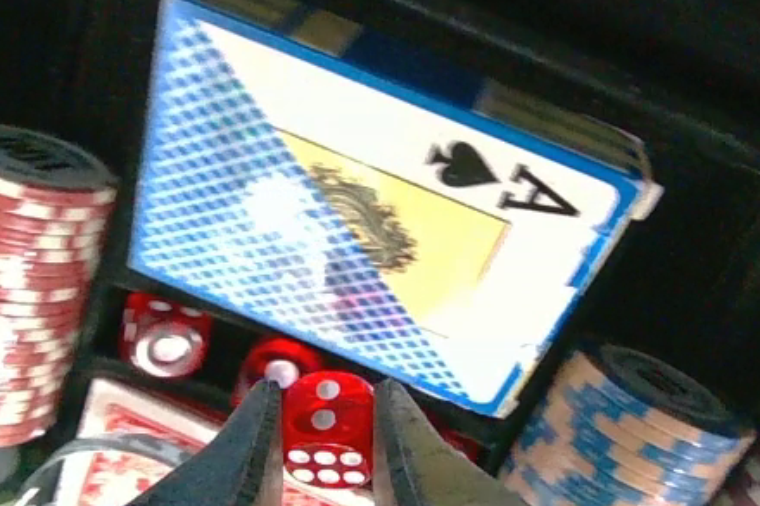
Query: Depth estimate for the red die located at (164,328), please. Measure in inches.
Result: The depth is 6.9 in.
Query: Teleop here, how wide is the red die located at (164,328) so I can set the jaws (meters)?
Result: It measures about 0.020 m.
